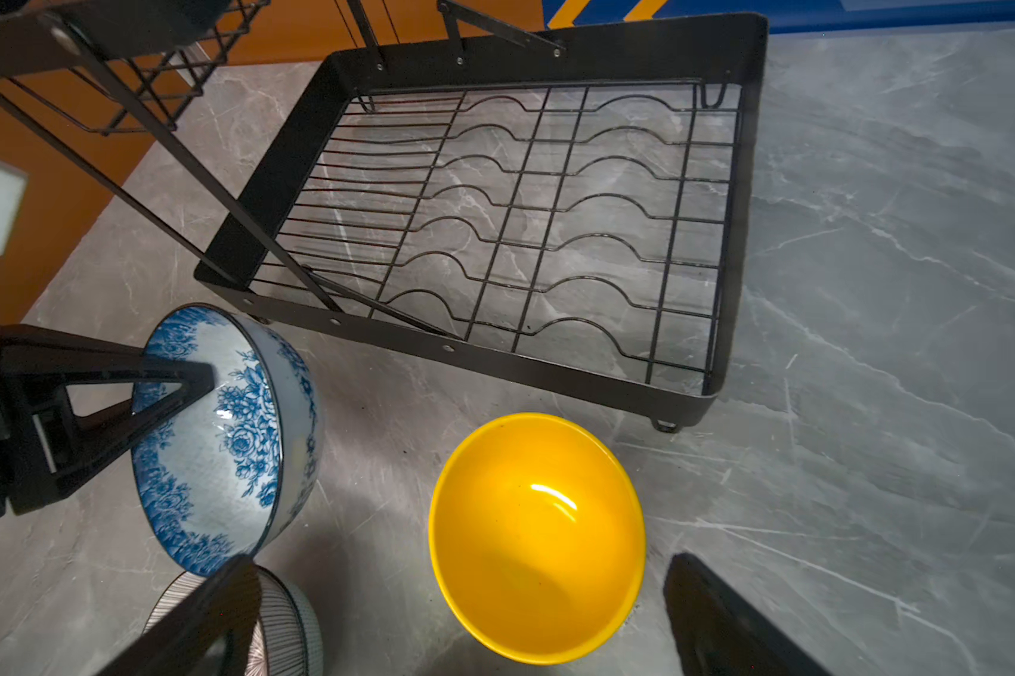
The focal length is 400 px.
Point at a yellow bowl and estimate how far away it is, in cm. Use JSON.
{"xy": [535, 509], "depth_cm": 25.1}
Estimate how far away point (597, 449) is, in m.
0.216
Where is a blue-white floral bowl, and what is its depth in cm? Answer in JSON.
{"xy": [225, 467], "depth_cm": 23.1}
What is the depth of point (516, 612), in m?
0.219
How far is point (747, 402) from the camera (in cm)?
25.5
